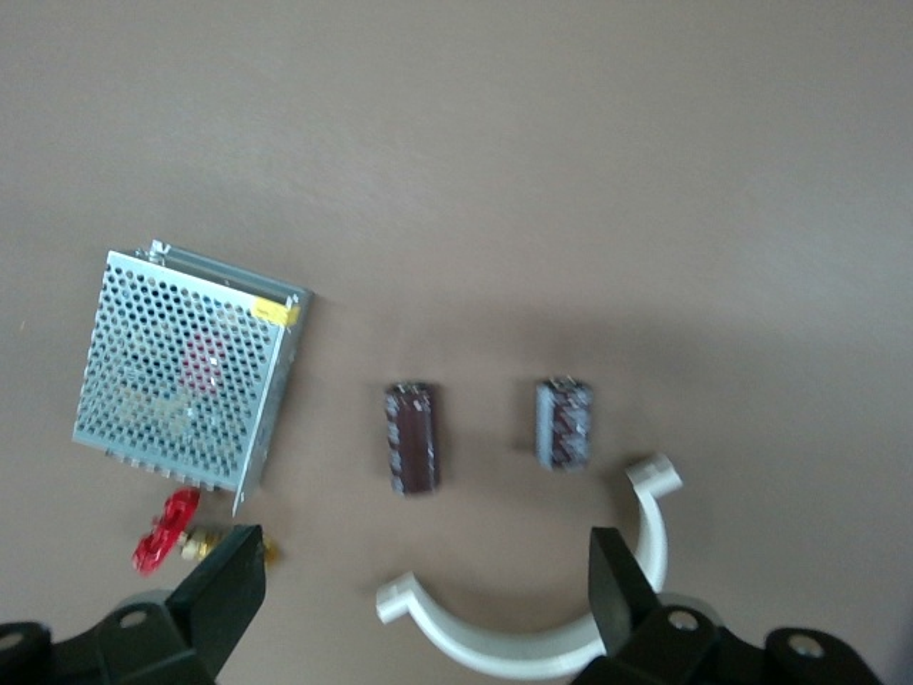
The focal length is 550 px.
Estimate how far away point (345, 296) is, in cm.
32.6
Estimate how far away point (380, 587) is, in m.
0.359
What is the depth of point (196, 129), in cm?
31.1
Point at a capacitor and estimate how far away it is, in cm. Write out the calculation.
Location: (414, 435)
Edge pixels: (410, 381), (414, 494)
Apparent size = √((414 - 410)² + (494 - 381)²) = 113 px
True size ≈ 6.5 cm
Depth = focal length · true size / apparent size = 550 · 6.5 / 113 = 31.6 cm
